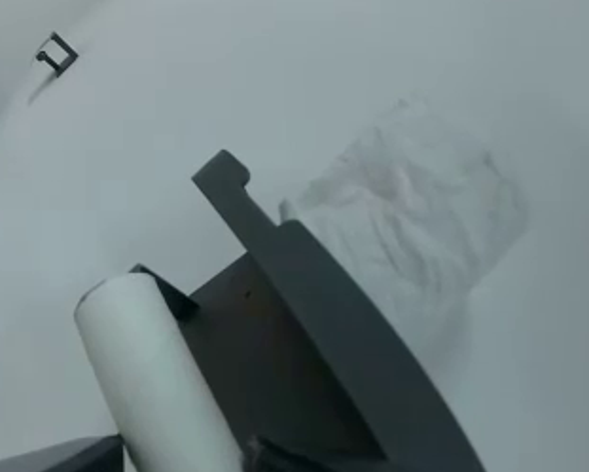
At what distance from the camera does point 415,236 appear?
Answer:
Approx. 101 millimetres.
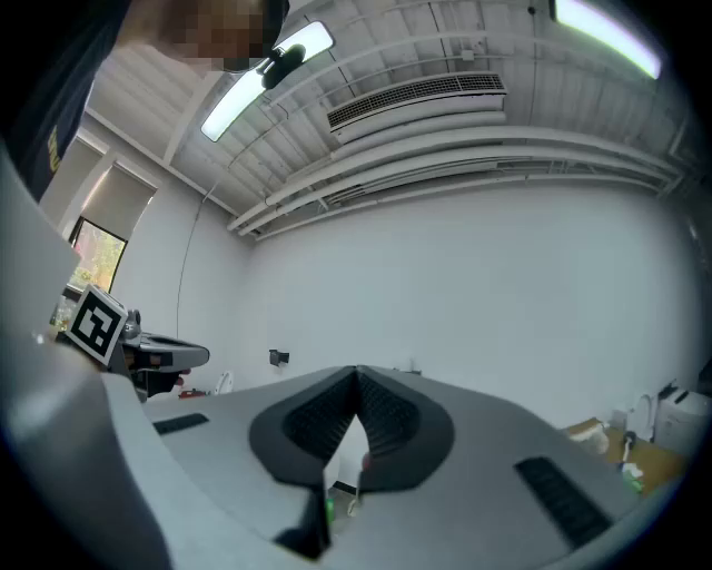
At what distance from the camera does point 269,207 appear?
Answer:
Approx. 1847 millimetres.
